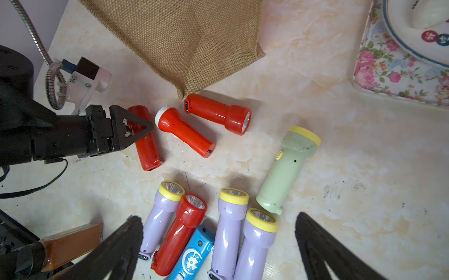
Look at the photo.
### left or right to line up w/ the lilac flashlight at pixel (233, 201)?
Relative to my fingers, the lilac flashlight at pixel (233, 201) is on my right.

### In gripper-forward terms, how far away is the white plate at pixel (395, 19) from the tips in cm?
The forward distance from the fingertips along the gripper's axis to the white plate is 22.7 centimetres.

### Does the green flashlight at pixel (301, 142) lie left or right of the jaws?
To line up with the green flashlight at pixel (301, 142), the gripper must shift right.

### How should I move, left or right, to get my gripper in line with the white plate?
Compared with the jaws, the white plate is off to the right.

